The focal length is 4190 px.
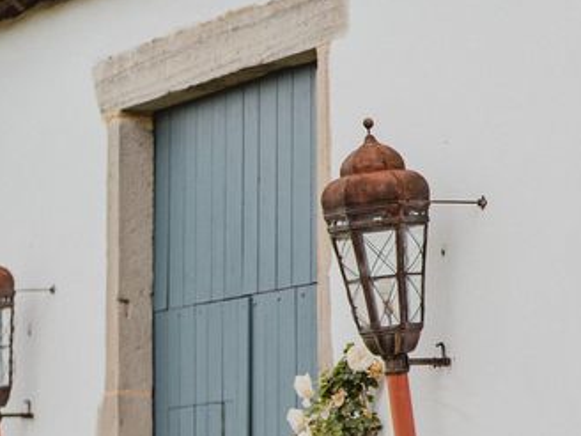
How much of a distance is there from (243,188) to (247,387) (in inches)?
31.8

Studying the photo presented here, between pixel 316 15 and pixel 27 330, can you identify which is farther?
pixel 27 330

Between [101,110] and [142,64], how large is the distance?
1.80 feet

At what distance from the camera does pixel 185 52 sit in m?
17.0

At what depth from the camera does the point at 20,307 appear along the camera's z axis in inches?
738

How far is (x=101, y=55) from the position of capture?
18.0 metres

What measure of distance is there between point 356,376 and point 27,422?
158 inches

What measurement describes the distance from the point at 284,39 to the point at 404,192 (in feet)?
7.42

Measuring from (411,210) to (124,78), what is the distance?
3938 millimetres

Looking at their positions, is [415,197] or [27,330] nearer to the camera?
[415,197]

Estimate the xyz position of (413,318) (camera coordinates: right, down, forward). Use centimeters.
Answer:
(41, 33, 1396)

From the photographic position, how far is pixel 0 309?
59.8ft

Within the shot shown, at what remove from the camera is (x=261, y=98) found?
16.6m

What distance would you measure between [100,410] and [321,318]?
2485 mm

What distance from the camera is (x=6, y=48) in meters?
19.3

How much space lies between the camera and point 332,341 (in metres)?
15.3

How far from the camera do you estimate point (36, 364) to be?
18486 millimetres

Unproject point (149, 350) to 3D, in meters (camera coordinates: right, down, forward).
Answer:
(-0.59, 0.56, 17.66)

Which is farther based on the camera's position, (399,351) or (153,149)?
(153,149)

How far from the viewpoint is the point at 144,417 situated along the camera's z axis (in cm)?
1761

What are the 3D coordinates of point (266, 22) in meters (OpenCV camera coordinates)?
(-0.09, -0.75, 16.12)
